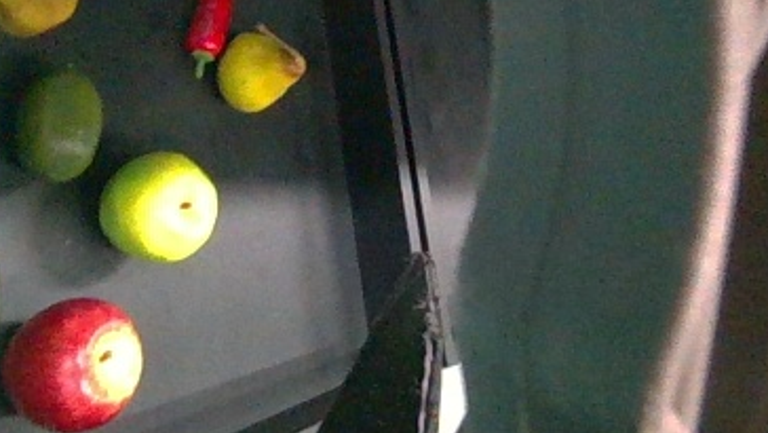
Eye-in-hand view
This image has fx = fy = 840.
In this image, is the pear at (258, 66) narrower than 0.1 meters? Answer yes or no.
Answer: yes
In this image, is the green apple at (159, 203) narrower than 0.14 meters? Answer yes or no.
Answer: yes
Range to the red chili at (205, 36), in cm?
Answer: 71.9 centimeters
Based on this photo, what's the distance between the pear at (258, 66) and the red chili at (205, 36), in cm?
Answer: 5.1 centimeters
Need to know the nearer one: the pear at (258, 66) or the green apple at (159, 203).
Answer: the green apple
